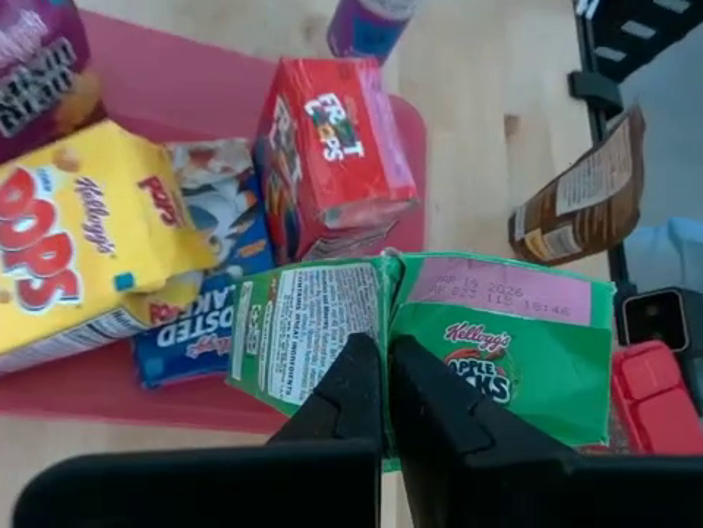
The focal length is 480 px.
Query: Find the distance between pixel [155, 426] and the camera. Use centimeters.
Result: 24.2
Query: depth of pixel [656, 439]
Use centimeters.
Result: 24.5
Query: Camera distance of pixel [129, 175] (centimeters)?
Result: 18.7
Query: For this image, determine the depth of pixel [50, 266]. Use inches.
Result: 7.0
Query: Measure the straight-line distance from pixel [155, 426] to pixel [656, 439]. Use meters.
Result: 0.259
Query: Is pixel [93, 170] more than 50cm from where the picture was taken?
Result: No.
